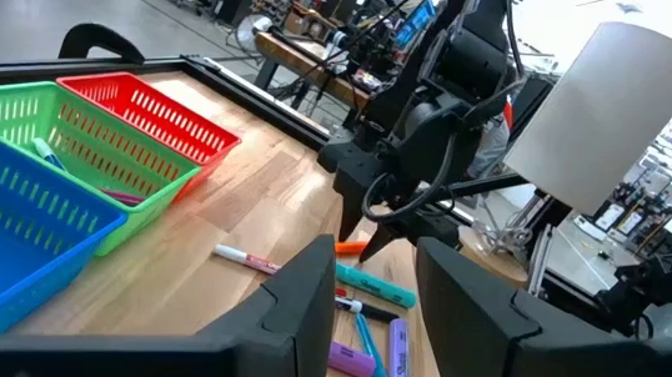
How far off is the point at (195, 283) from whoever took this picture? Measure in cm. No need to be exact.
33cm
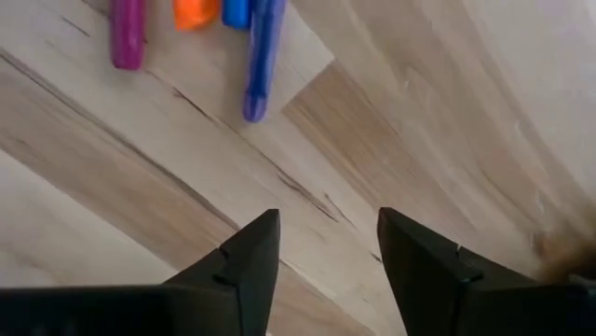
How far off is the point at (6, 241) from whoever took this picture? Measure in cm. No need to be exact.
15cm
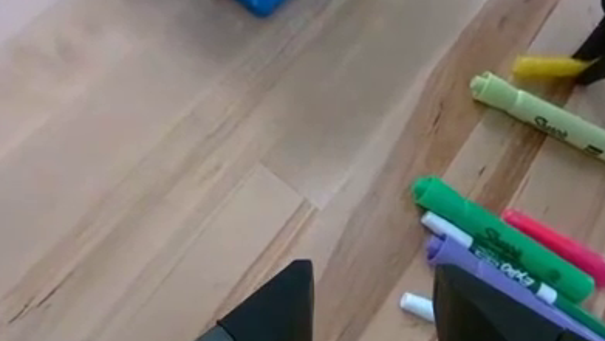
How far off is the point at (497, 130) from whoever took this picture? Measure in cm. No need to be exact.
32cm
